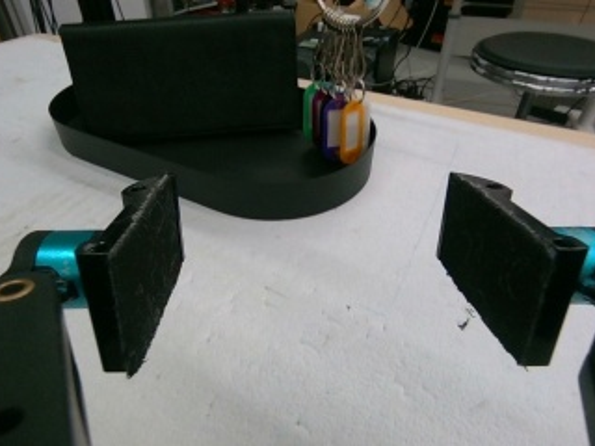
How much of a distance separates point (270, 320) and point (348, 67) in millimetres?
187

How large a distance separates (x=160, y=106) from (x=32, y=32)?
1.881 metres

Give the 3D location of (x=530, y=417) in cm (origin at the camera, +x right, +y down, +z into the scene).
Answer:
(9.6, 8.0, 17.0)

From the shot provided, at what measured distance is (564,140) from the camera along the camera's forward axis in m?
0.385

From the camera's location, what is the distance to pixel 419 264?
238mm

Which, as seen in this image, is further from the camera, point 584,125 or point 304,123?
point 584,125

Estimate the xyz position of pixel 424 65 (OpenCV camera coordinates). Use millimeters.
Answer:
(744, -923, 2399)

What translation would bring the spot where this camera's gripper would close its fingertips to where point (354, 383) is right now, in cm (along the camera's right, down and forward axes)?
(2.1, 6.5, 6.7)

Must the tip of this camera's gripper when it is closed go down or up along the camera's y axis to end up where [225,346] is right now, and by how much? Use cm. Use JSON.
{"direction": "down", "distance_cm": 5.3}

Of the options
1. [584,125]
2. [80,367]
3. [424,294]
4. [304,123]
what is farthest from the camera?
[584,125]

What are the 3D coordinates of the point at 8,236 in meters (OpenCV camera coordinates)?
(-0.187, 0.009, 0.251)

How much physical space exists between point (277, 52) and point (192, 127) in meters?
0.095

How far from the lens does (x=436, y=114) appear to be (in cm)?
40.2

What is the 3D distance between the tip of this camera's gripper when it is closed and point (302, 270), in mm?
122

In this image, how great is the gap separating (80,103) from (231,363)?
0.859 feet

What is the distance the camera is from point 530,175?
31.4cm

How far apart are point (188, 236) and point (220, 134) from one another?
0.432 ft

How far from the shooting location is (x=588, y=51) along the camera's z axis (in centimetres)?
92.8

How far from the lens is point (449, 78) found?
218.8cm

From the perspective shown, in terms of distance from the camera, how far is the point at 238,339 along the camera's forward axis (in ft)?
0.645

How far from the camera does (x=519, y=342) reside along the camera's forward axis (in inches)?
3.33

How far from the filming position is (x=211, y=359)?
0.187 metres

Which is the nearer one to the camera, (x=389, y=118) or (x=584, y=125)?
(x=389, y=118)

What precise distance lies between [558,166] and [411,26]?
2.608 meters

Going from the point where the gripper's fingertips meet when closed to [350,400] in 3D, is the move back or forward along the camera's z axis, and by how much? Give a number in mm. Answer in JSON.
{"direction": "forward", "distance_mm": 61}

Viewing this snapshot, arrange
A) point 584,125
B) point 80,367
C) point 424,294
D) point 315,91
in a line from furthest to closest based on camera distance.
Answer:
1. point 584,125
2. point 315,91
3. point 424,294
4. point 80,367

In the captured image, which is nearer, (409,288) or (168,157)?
(409,288)
